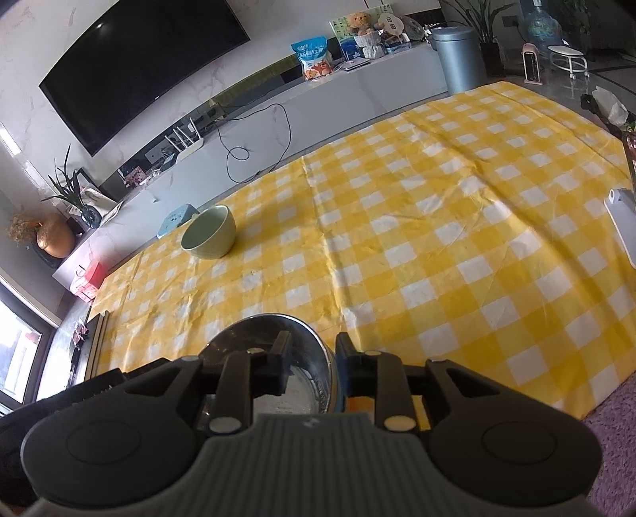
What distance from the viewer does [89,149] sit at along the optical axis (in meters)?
1.327

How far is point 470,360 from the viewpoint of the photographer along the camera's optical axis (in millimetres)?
209

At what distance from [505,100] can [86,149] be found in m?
2.007

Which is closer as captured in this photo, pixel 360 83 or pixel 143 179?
pixel 360 83

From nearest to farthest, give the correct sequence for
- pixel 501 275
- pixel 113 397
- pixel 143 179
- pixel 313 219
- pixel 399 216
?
pixel 113 397 < pixel 501 275 < pixel 399 216 < pixel 313 219 < pixel 143 179

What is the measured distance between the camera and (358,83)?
1.282 m

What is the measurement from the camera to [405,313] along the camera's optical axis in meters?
0.264

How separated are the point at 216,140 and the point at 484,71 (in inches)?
56.30

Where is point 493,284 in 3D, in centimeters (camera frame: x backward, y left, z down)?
(-23.9, -16.6, 1.5)

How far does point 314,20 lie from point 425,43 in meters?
0.610

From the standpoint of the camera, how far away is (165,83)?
122.0 centimetres

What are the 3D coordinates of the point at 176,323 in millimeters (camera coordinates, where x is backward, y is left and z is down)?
(-403, 201, 81)

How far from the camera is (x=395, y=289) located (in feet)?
0.936

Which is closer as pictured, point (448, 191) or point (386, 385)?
point (386, 385)

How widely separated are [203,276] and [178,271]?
0.274 ft

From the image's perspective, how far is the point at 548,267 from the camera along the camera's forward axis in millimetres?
217

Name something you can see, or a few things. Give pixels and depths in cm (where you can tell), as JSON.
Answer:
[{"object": "desk", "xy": [437, 259], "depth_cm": 28.4}, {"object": "steel bowl", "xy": [306, 352]}]

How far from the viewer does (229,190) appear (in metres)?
1.560
